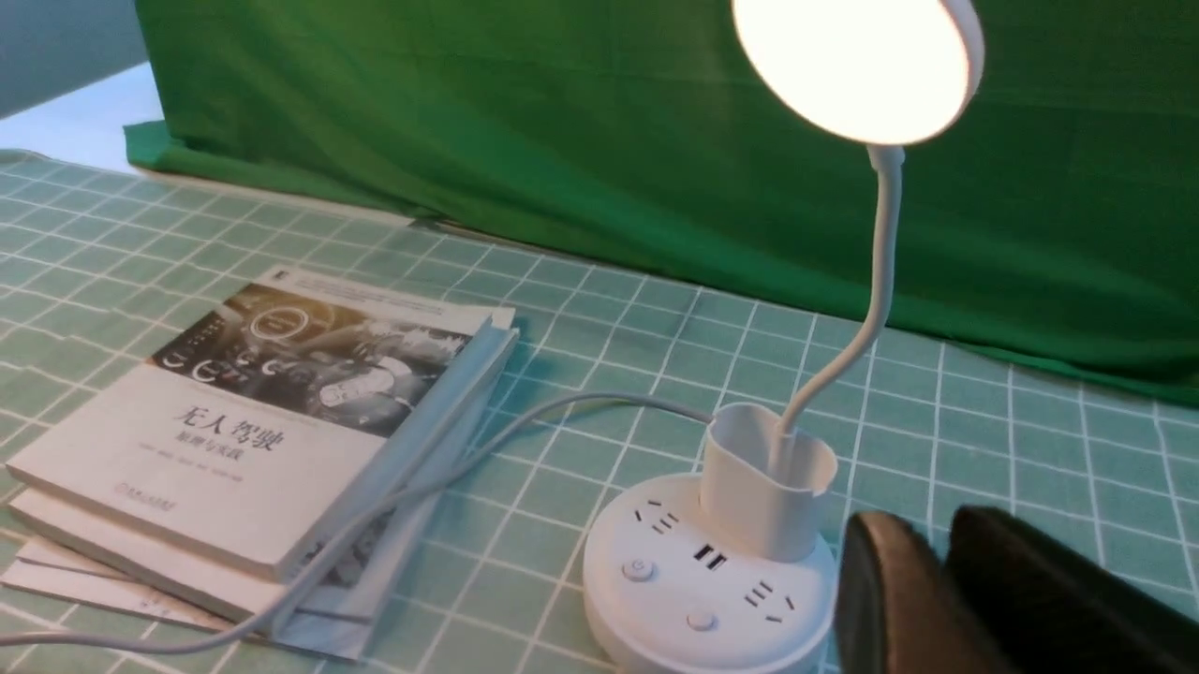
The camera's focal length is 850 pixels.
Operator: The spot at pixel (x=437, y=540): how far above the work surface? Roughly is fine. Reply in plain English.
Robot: It's 0 cm up.
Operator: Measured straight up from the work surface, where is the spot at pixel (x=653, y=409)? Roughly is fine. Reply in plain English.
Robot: It's 0 cm up.
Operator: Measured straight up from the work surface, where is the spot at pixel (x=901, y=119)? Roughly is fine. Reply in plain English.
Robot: It's 28 cm up.
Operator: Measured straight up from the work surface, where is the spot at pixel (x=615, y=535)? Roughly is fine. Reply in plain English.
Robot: It's 3 cm up.
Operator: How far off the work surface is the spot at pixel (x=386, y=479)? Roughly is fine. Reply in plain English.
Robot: It's 2 cm up.
